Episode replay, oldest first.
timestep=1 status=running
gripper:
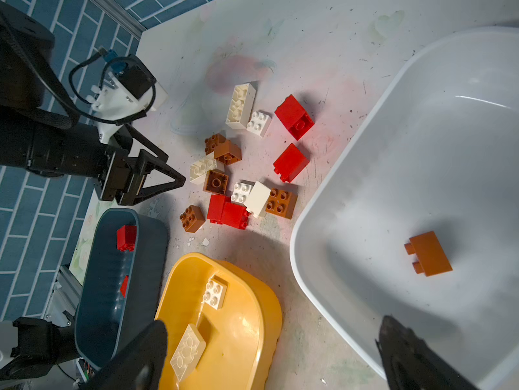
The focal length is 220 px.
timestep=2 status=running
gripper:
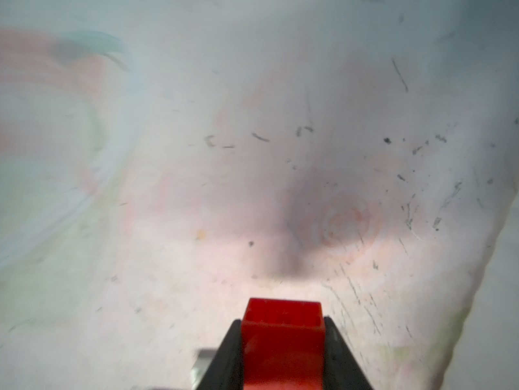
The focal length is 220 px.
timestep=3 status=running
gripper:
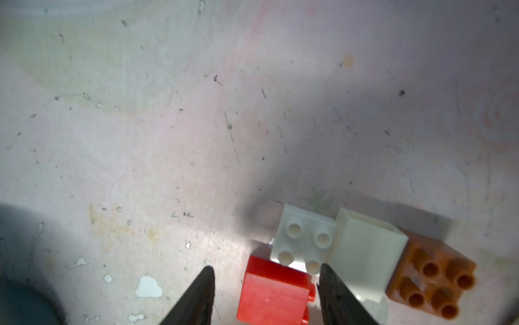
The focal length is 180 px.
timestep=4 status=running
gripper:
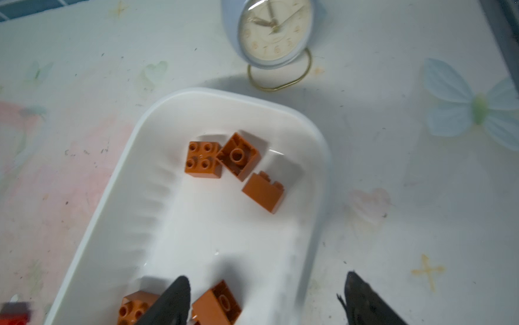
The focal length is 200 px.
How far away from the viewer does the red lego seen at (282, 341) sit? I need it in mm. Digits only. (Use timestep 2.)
76
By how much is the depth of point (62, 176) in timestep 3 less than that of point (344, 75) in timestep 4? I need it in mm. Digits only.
98
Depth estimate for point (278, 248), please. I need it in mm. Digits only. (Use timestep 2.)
132
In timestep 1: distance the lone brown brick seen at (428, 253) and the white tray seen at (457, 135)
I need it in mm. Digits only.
117
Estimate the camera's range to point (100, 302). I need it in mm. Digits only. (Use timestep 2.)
165
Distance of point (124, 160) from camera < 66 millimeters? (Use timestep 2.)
No
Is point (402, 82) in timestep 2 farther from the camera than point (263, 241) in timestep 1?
No
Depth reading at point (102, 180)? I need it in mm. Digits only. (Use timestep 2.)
153
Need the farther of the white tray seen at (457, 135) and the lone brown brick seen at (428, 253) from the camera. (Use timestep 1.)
white tray
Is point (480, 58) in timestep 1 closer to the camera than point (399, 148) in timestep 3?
No
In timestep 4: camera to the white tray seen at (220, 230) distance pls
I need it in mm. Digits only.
198
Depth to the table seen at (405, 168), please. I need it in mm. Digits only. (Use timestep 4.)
188
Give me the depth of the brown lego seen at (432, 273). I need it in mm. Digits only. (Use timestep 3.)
89
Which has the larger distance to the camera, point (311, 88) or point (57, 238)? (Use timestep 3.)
point (57, 238)
